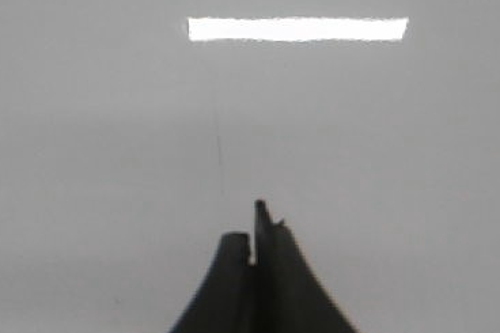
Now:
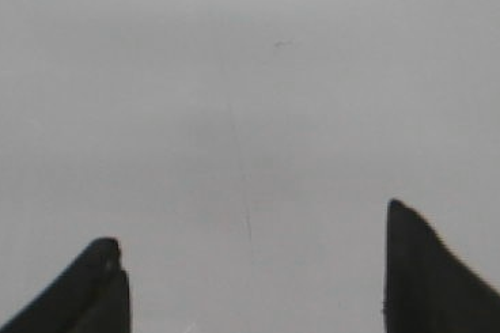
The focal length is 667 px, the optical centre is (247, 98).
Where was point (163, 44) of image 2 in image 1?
out of view
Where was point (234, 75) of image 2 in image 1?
out of view
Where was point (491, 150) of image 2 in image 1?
[487, 65]
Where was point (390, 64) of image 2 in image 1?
out of view
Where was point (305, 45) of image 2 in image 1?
out of view
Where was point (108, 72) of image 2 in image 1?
out of view
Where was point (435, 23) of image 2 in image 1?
out of view
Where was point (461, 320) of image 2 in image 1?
on the gripper
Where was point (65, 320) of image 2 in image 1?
on the gripper
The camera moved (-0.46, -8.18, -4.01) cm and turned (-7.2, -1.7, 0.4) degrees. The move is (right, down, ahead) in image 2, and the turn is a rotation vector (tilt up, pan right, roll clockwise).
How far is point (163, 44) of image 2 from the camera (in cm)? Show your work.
Match in image 1: out of view, so can't triangulate
Depth ≈ 33.7 cm
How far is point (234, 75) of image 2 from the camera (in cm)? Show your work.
Match in image 1: out of view, so can't triangulate
Depth ≈ 33.9 cm
